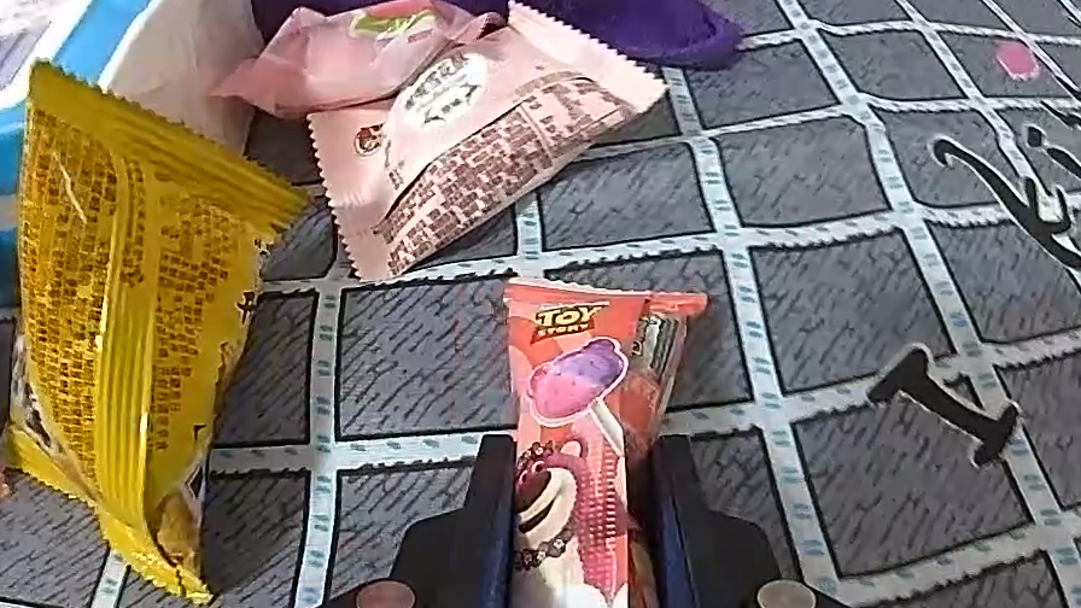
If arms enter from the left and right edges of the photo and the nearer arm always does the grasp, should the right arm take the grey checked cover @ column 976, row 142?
Yes

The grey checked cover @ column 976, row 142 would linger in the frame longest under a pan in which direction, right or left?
Right

